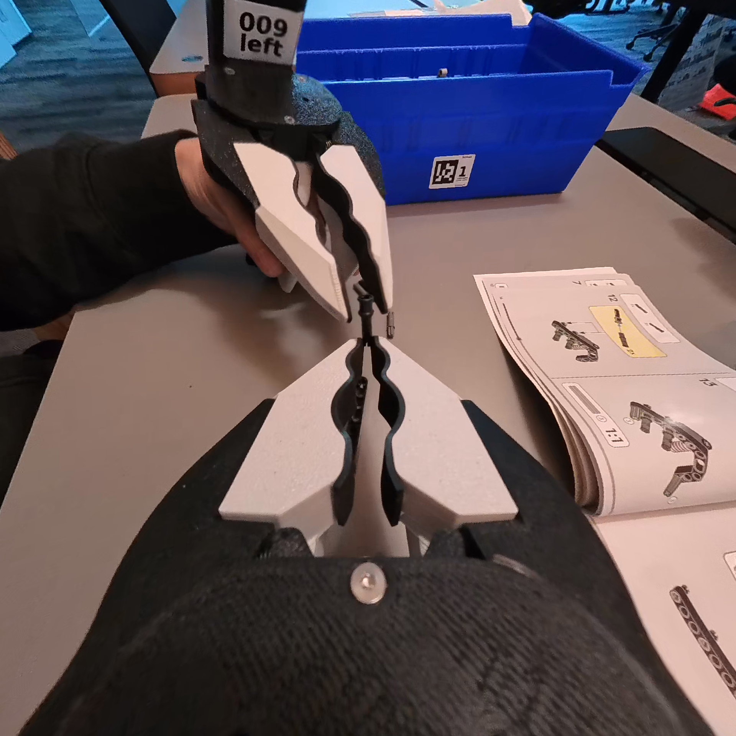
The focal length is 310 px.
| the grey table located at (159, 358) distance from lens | 21.9 centimetres |
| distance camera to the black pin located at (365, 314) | 14.2 centimetres |
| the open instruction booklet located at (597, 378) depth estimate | 19.0 centimetres |
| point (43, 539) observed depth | 15.7 centimetres |
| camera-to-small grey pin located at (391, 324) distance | 23.1 centimetres |
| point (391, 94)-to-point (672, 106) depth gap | 168.4 centimetres |
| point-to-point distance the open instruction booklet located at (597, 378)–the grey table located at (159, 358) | 29.0 centimetres |
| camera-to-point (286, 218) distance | 14.2 centimetres |
